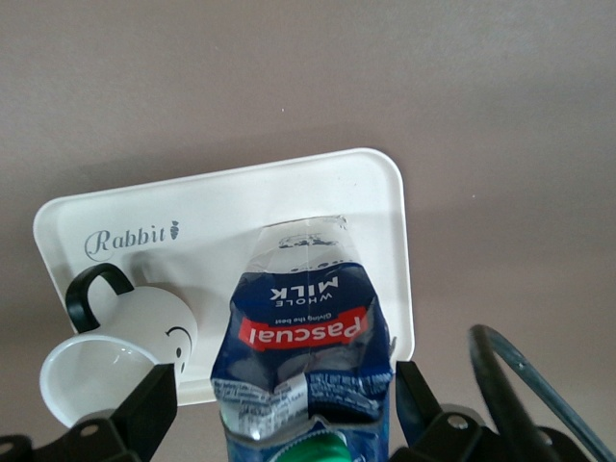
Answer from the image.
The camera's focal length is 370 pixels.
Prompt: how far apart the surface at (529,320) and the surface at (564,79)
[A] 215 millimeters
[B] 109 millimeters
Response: A

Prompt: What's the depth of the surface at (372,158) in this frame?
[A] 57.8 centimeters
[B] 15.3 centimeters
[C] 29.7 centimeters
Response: C

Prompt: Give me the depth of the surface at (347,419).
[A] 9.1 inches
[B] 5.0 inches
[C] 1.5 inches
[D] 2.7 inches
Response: B

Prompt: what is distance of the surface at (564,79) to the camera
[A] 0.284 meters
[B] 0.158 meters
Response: A

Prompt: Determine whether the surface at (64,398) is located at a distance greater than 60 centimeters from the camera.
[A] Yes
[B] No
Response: B

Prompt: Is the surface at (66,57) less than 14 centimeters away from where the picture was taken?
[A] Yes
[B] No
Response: B

